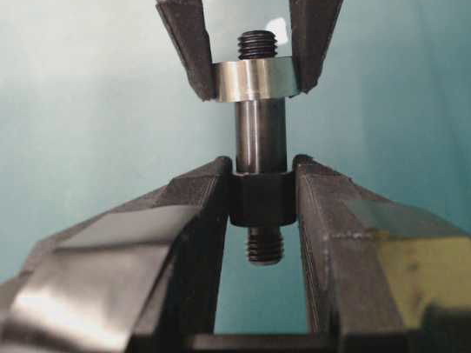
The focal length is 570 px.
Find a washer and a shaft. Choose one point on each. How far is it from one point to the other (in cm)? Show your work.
Washer: pixel (255, 80), depth ~ 15.5 cm
Shaft: pixel (261, 131), depth ~ 15.8 cm
Difference across the image ~ 1.4 cm
Depth difference = 15.8 - 15.5 = 0.3 cm
Straight-line distance = sqrt(difference across the image**2 + depth difference**2) = sqrt(1.4**2 + 0.3**2) = 1.4 cm
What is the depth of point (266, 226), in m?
0.157
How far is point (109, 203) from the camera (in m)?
0.253
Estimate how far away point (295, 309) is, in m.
0.222
